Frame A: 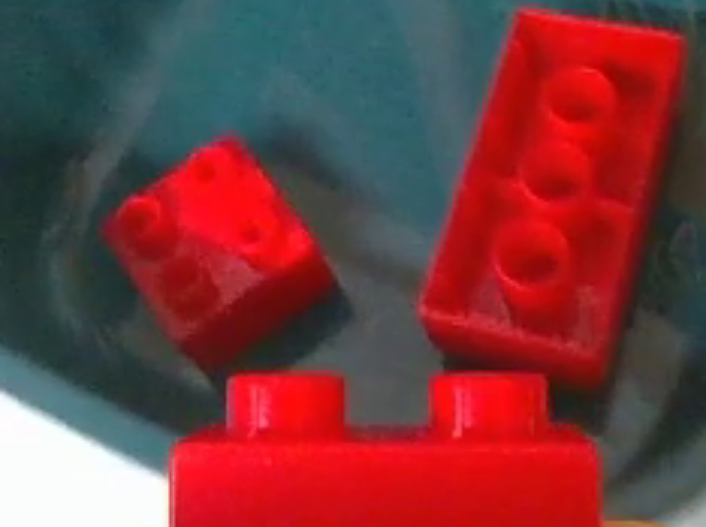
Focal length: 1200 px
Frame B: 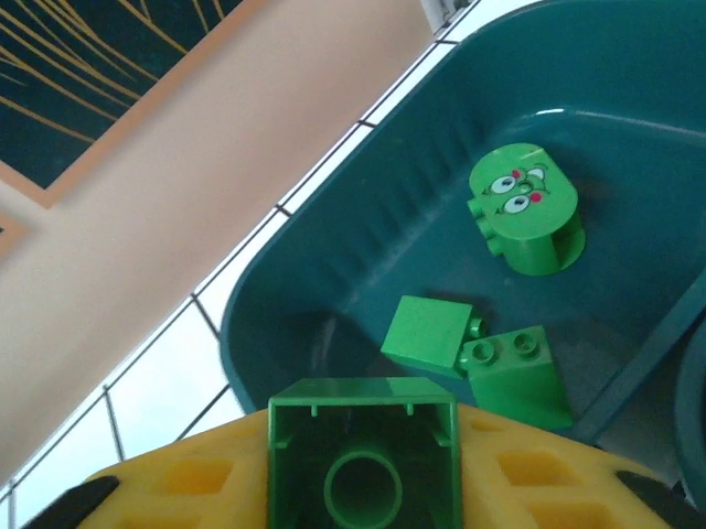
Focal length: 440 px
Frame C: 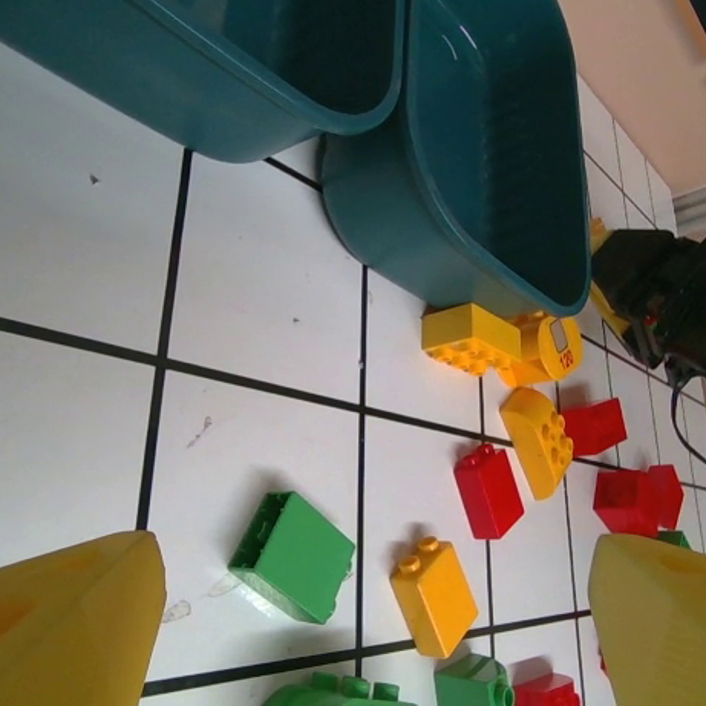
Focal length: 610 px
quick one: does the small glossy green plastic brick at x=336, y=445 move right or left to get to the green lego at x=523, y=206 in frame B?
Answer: Right
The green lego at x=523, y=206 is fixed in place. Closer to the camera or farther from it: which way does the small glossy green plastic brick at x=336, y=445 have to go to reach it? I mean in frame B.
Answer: Farther
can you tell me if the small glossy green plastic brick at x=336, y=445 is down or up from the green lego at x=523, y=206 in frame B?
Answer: Down
